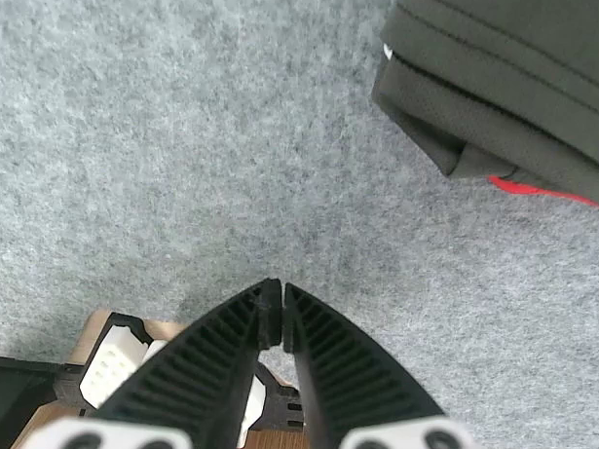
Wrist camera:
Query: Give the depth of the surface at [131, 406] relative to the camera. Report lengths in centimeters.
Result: 8.2 centimeters
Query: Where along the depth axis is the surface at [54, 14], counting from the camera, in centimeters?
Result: 16.9 centimeters
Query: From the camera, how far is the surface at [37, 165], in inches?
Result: 8.1 inches
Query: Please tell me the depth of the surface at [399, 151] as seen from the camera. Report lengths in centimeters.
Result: 17.9 centimeters
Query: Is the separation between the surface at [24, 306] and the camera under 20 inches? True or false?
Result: True
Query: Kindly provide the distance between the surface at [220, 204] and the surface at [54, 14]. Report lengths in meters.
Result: 0.097 meters
